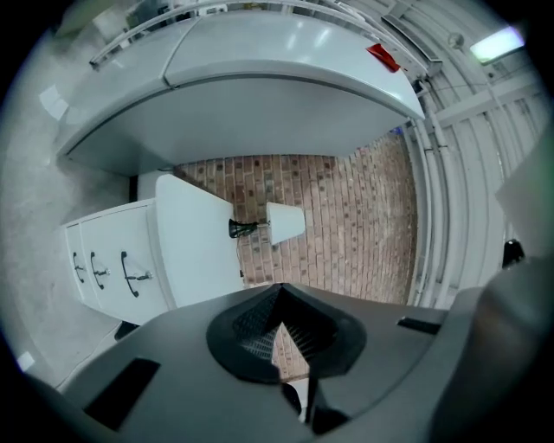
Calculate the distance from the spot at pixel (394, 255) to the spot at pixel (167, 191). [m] 1.48 m
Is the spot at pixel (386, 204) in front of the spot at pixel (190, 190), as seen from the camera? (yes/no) no
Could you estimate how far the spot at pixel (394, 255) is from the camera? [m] 0.93 m
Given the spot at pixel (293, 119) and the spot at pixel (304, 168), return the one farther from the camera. the spot at pixel (304, 168)
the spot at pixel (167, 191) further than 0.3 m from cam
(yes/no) no
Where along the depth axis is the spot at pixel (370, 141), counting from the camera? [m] 0.52 m
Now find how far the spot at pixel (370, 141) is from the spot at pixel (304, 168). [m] 0.40 m
